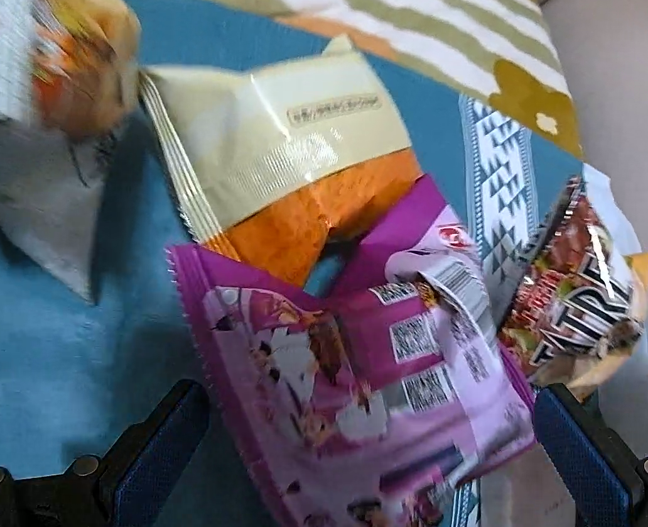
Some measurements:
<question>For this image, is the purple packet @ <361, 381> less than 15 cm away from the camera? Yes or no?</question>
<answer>yes</answer>
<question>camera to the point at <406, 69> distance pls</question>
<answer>22.0 cm</answer>
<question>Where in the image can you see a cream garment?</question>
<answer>No cream garment in view, so I can't say.</answer>
